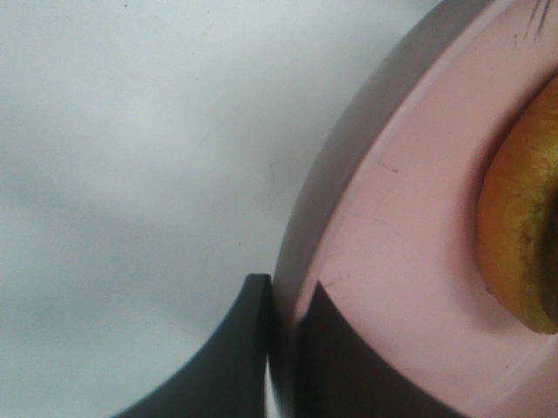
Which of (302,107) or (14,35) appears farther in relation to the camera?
(302,107)

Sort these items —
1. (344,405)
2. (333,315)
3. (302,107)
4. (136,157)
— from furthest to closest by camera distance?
(302,107), (136,157), (333,315), (344,405)

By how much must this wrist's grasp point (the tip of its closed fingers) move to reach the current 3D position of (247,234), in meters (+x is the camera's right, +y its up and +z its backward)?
(-0.018, 0.007, -0.121)

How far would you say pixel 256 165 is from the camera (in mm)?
227

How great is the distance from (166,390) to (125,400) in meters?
0.213

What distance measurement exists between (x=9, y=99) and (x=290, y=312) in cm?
14.6

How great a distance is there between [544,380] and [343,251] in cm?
12.0

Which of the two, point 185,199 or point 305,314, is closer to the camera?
point 305,314

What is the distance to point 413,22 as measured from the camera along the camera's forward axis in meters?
0.235

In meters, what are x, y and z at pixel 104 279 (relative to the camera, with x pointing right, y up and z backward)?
(-0.086, -0.043, -0.215)

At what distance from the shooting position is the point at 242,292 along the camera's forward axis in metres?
0.103

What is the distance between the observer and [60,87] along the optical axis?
0.176m

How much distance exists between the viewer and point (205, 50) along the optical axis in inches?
7.64

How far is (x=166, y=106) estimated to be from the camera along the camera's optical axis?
0.196 m

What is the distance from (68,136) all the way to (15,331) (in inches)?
3.83

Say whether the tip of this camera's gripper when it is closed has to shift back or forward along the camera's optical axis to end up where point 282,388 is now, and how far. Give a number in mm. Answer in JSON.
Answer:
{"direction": "back", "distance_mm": 25}

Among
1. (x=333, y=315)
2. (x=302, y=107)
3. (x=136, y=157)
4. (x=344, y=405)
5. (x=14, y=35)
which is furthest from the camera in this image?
(x=302, y=107)

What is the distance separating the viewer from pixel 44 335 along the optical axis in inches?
8.34

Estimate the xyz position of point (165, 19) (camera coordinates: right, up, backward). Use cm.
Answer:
(-4.7, 7.2, -18.3)

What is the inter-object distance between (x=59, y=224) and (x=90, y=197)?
1.8 cm

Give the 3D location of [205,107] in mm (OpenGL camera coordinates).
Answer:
(-34, 39, -204)

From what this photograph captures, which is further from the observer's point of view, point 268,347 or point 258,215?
point 258,215

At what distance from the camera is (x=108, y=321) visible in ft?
0.737

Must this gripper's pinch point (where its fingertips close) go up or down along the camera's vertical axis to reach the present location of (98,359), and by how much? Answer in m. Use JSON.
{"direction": "down", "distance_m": 0.056}

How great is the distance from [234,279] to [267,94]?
10.6 cm

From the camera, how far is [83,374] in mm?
230

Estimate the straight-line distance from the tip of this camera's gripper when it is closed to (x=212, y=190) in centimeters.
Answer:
11.2
